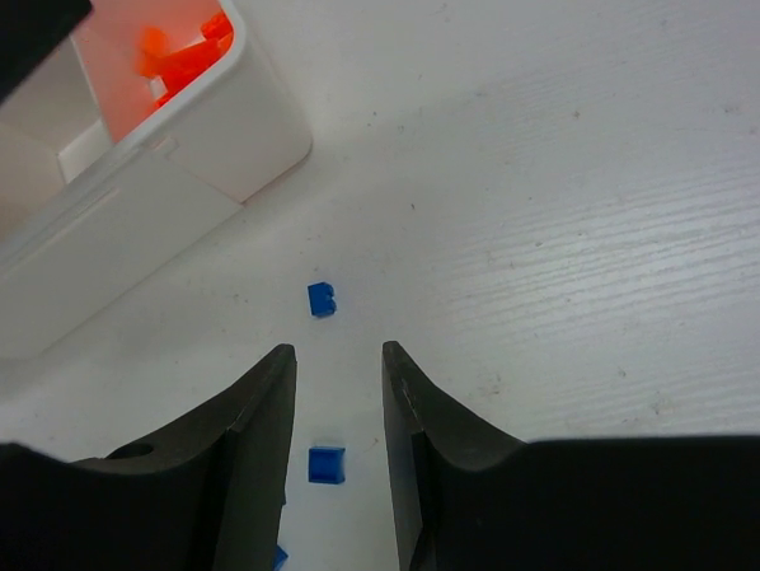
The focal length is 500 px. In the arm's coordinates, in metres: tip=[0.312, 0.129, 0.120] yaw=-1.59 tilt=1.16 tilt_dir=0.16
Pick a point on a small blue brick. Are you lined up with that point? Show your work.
Small blue brick: at (325, 469)
Going straight down, the gripper lands at: (422, 376)
Offset right in the picture ≈ -0.047 m
Offset up in the picture ≈ -0.043 m
Picture right, in the arm's axes = (cos(yaw), sin(yaw)) = (cos(-1.59), sin(-1.59)) = (-0.019, -1.000)
Picture up, in the arm's axes = (-sin(yaw), cos(yaw)) = (1.000, -0.019)
Move = offset right · picture right + offset up · picture up = -0.047 · (-0.019, -1.000) + (-0.043) · (1.000, -0.019) = (-0.042, 0.048) m
Goal = tip + move = (0.312, 0.129) + (-0.042, 0.048) = (0.270, 0.177) m
Distance to move = √((-0.042)² + 0.048²) = 0.064 m
Lined up (within 0.02 m)? 0.064 ≥ 0.02, so no
